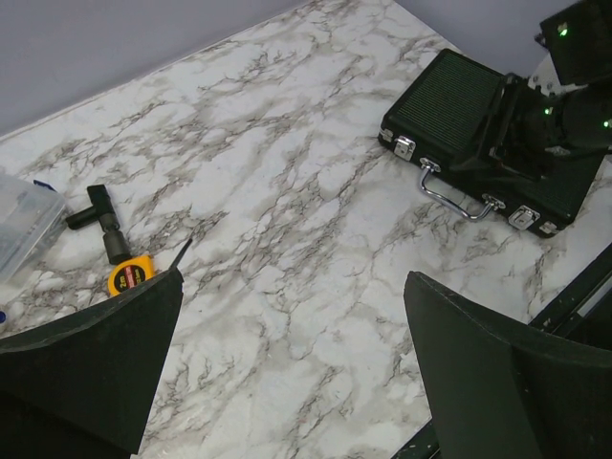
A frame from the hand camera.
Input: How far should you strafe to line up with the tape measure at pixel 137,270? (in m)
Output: left by 0.216
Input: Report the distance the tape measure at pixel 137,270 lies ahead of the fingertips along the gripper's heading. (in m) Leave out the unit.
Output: 0.193
